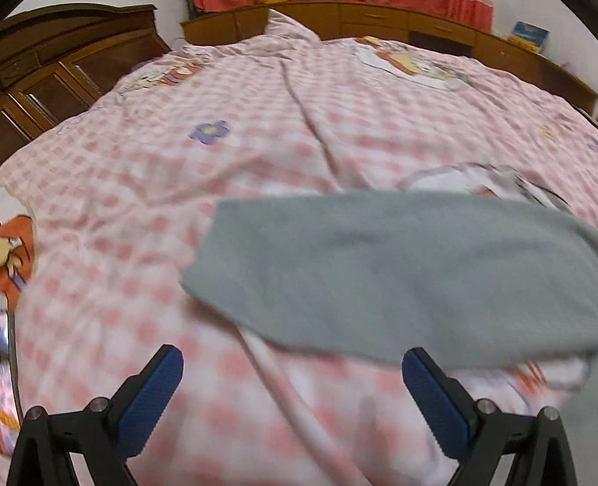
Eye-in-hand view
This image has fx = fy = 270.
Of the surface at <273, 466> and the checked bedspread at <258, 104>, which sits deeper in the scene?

That would be the checked bedspread at <258, 104>.

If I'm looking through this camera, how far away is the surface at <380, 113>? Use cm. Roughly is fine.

It's 33 cm away.

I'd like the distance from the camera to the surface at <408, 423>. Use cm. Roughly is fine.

Approximately 12 cm.

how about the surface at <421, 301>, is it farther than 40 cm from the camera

nope

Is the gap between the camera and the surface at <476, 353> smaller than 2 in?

nope

